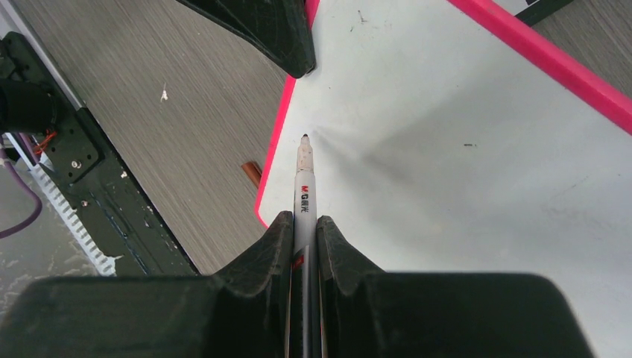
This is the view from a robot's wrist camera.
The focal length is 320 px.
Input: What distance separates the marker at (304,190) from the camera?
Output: Depth: 0.14 metres.
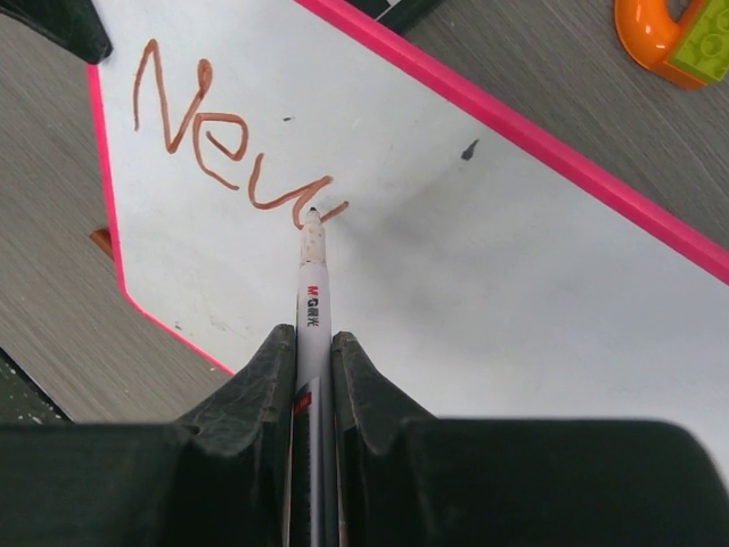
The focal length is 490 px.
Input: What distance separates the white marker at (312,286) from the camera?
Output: Depth: 0.15 metres.
